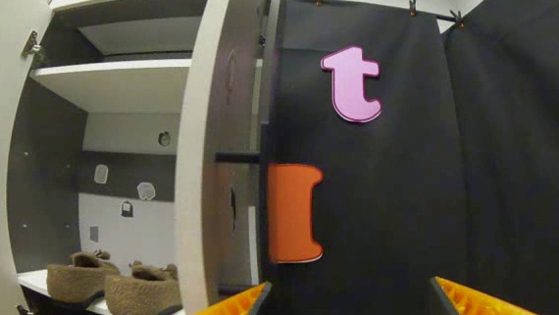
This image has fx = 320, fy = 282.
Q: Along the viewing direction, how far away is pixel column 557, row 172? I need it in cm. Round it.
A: 51 centimeters
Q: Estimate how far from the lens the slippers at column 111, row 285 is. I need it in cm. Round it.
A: 37 centimeters
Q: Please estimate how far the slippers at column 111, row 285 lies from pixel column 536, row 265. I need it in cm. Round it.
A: 87 centimeters
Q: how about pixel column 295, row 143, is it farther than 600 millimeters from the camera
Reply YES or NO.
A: YES
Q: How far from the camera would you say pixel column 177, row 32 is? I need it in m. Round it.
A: 0.63 meters
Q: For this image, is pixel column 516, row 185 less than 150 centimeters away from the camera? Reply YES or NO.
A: YES
